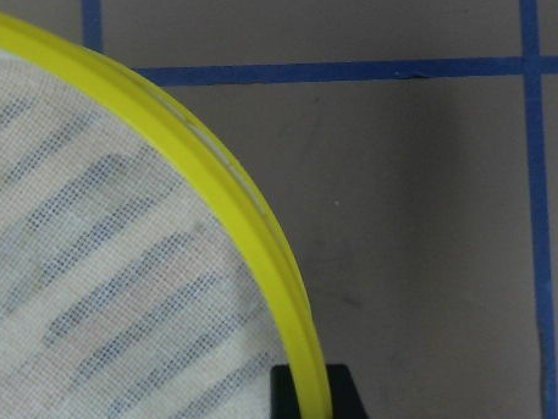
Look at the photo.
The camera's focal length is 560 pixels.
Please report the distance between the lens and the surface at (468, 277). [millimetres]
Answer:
314
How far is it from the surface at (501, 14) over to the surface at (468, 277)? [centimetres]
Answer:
14.8
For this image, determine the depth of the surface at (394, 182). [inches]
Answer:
12.2
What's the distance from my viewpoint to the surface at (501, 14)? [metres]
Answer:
0.312
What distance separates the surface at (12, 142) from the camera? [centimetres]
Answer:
15.0
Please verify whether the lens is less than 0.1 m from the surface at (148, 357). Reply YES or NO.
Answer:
NO
